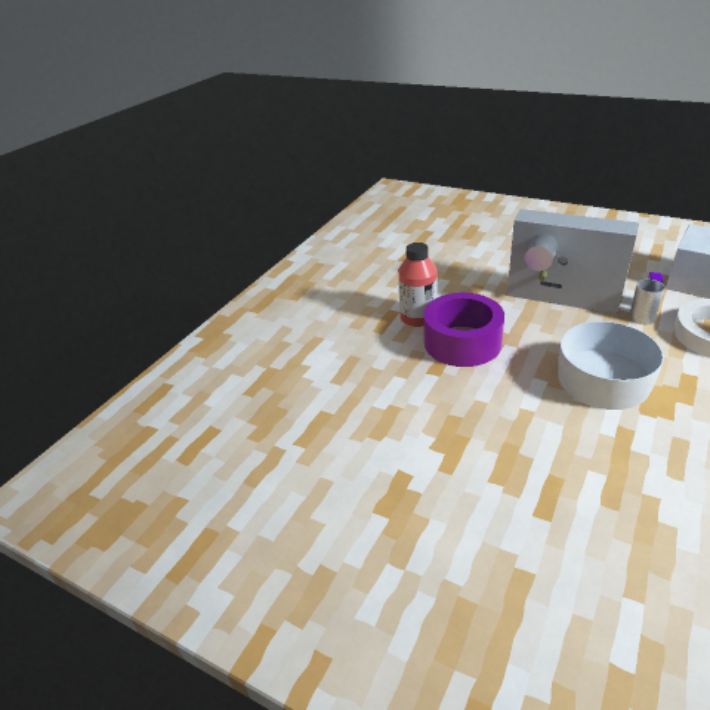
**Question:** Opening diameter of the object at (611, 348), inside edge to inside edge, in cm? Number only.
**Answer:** 11.3

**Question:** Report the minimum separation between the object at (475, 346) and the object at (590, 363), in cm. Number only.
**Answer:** 7.7

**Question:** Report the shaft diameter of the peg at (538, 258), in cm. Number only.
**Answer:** 3.7

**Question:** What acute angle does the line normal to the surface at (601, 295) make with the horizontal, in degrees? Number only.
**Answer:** 0

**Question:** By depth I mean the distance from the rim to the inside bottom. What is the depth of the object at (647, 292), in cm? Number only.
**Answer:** 4.8

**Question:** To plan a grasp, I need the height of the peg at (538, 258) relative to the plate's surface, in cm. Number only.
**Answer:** 3.9

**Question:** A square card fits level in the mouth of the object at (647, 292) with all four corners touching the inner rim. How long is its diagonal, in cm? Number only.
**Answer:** 3.3

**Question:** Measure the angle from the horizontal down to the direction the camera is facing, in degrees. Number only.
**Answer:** 38

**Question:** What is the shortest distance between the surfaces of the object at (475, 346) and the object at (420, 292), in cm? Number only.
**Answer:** 1.0

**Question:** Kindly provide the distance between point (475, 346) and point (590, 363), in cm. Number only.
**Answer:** 15.0

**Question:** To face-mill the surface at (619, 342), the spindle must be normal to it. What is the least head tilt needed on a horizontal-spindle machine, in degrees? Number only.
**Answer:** 5

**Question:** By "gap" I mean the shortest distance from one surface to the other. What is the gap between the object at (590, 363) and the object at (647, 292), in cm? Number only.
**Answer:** 8.2

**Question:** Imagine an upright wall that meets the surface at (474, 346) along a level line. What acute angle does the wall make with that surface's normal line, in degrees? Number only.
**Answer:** 90

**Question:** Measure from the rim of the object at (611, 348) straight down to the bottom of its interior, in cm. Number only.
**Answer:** 4.4

